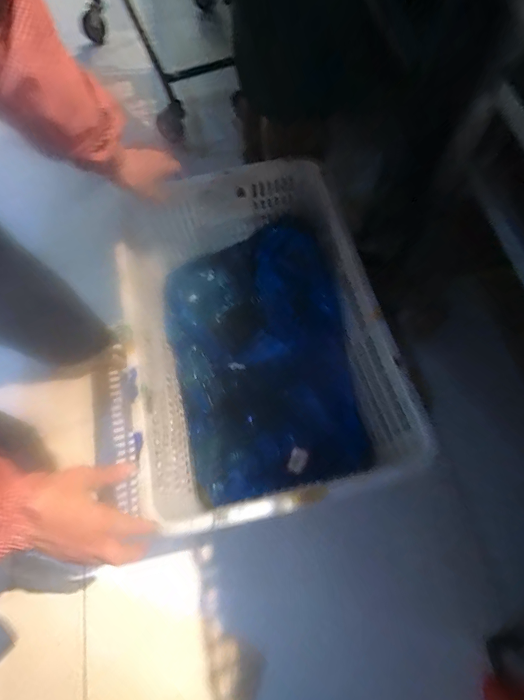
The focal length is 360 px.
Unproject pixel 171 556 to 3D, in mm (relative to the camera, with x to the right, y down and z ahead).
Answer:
(-188, 429, 753)

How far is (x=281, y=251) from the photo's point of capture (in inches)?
29.63

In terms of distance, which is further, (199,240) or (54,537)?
(199,240)

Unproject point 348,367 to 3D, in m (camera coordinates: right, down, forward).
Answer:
(0.176, 0.035, 0.739)

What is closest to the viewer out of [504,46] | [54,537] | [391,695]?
[54,537]

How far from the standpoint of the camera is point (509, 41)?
1.291 ft

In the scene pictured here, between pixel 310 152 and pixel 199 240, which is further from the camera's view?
pixel 199 240

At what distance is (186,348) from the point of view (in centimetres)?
76.5

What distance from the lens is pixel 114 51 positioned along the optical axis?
4.685 feet

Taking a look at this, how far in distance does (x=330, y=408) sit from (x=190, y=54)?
176.9 centimetres

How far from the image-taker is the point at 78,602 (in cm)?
73.1

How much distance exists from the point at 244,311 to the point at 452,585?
0.67 m

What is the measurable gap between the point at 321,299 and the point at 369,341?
0.12m

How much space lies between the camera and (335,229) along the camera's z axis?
0.68m

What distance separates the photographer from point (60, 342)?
85.9 cm

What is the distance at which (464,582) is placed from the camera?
69.9 cm

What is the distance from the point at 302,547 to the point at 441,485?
1.074 ft

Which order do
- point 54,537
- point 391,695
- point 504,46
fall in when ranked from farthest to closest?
1. point 391,695
2. point 504,46
3. point 54,537

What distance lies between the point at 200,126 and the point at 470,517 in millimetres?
1334

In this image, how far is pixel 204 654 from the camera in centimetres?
67.7

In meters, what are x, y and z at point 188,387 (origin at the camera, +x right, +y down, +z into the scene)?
(-0.159, 0.082, 0.781)

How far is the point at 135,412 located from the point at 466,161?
598 mm

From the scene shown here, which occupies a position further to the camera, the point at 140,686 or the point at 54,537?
the point at 140,686
